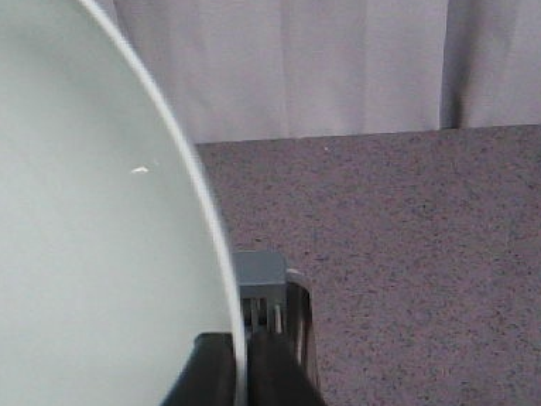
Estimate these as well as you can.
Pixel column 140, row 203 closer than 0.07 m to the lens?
no
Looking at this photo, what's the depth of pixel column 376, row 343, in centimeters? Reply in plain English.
The distance from the camera to pixel column 376, row 343 is 50.4 cm.
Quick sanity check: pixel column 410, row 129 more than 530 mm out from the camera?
yes
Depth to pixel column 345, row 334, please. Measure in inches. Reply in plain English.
The estimated depth of pixel column 345, row 334 from the camera is 20.2 in.
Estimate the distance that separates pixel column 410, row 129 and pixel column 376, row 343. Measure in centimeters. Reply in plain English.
Taking depth into account, pixel column 410, row 129 and pixel column 376, row 343 are 25.8 cm apart.
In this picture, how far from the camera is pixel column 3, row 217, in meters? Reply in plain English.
The distance between the lens and pixel column 3, row 217 is 0.154 m.
